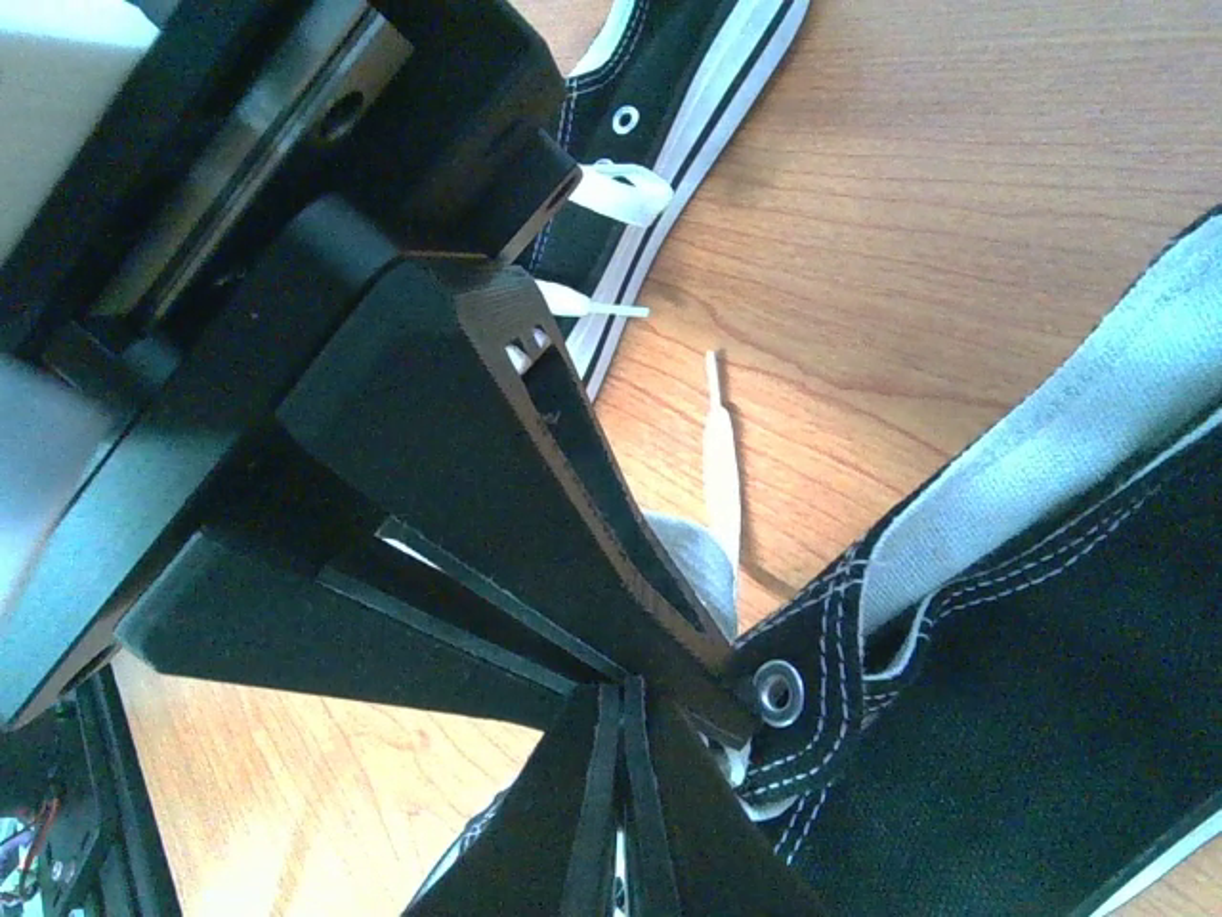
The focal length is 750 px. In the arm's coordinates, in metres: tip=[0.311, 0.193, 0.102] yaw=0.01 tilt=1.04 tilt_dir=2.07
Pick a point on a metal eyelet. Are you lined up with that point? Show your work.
Metal eyelet: pixel (778, 682)
Spot straight below the gripper: (828, 746)
Error right in the image ≈ 0.005 m, after correcting for the viewing angle (in raw pixels, the point is left of the landing spot)
Error up in the image ≈ 0.008 m
Image right, in the arm's axes = (cos(yaw), sin(yaw)) = (cos(0.01), sin(0.01)) = (1.000, 0.010)
Image up, in the arm's axes = (-sin(yaw), cos(yaw)) = (-0.010, 1.000)
Move = error right * image right + error up * image up = 0.005 * (1.000, 0.010) + 0.008 * (-0.010, 1.000) = (0.005, 0.008) m
Target = tip + move = (0.311, 0.193) + (0.005, 0.008) = (0.316, 0.201) m
Length of the move = sqrt(0.005^2 + 0.008^2) = 0.009 m
Lined up (within 0.02 m)? 0.009 < 0.02, so yes
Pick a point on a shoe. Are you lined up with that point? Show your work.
Shoe: pixel (673, 75)
Spot straight below the gripper: (828, 746)
Error right in the image ≈ -0.026 m
Error up in the image ≈ 0.190 m
Image right, in the arm's axes = (cos(yaw), sin(yaw)) = (cos(0.01), sin(0.01)) = (1.000, 0.010)
Image up, in the arm's axes = (-sin(yaw), cos(yaw)) = (-0.010, 1.000)
Move = error right * image right + error up * image up = -0.026 * (1.000, 0.010) + 0.190 * (-0.010, 1.000) = (-0.028, 0.190) m
Target = tip + move = (0.311, 0.193) + (-0.028, 0.190) = (0.283, 0.383) m
Length of the move = sqrt((-0.028)^2 + 0.190^2) = 0.192 m
Lined up (within 0.02 m)? 0.192 >= 0.02, so no
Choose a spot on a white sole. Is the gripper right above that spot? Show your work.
White sole: pixel (596, 335)
Spot straight below the gripper: (828, 746)
Error right in the image ≈ -0.071 m
Error up in the image ≈ 0.126 m
Image right, in the arm's axes = (cos(yaw), sin(yaw)) = (cos(0.01), sin(0.01)) = (1.000, 0.010)
Image up, in the arm's axes = (-sin(yaw), cos(yaw)) = (-0.010, 1.000)
Move = error right * image right + error up * image up = -0.071 * (1.000, 0.010) + 0.126 * (-0.010, 1.000) = (-0.072, 0.125) m
Target = tip + move = (0.311, 0.193) + (-0.072, 0.125) = (0.239, 0.318) m
Length of the move = sqrt((-0.072)^2 + 0.125^2) = 0.144 m
Lined up (within 0.02 m)? 0.144 >= 0.02, so no
